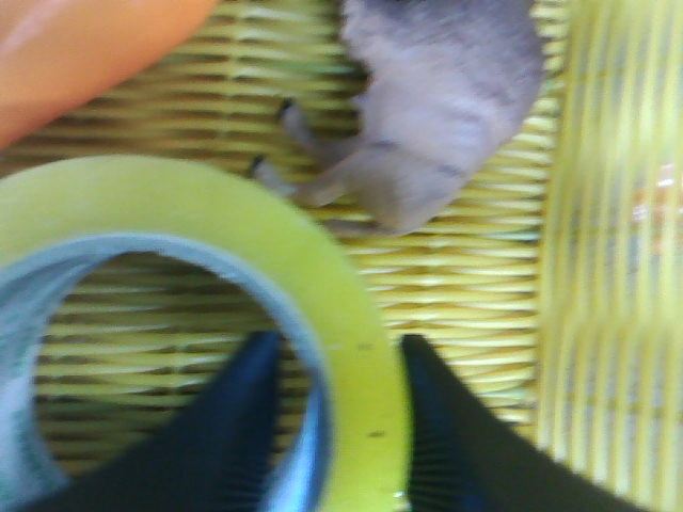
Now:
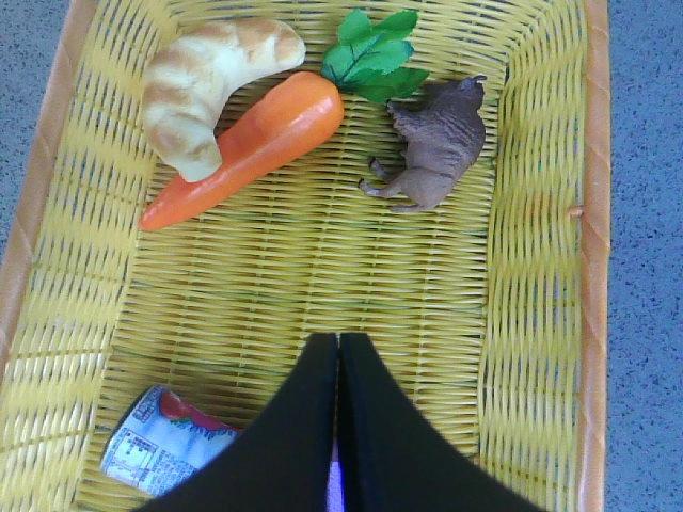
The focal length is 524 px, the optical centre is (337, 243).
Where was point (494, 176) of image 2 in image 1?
[553, 112]
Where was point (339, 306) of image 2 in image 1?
hidden
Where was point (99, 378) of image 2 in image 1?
out of view
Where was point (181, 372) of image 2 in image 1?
out of view
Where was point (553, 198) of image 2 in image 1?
out of view
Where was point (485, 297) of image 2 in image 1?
[531, 366]
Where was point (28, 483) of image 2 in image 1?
out of view
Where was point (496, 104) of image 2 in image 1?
out of view
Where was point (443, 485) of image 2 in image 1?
on the gripper
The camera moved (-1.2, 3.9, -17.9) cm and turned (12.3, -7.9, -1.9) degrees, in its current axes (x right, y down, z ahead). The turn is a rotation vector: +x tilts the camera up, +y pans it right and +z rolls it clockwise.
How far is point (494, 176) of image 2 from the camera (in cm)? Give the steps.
Same point in image 1: (553, 112)
Lens distortion: small
Corrected for the turn = (553, 112) rotated by (-12.3, 7.9, 1.9) degrees = (638, 231)
Shift in x = 638 - 494 = 144 px
Pixels from centre = 638 - 337 = 301 px
Depth = (focal length * move right - pixels from centre * move ahead) / shift = (524 * (-1.2) - 301 * (-17.9)) / 144 = (-628.8 - (-5387.9)) / 144 = 4759.1 / 144 = 33.0 cm
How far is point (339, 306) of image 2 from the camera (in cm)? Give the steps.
Same point in image 1: hidden, so can't triangulate
Depth: about 31.6 cm
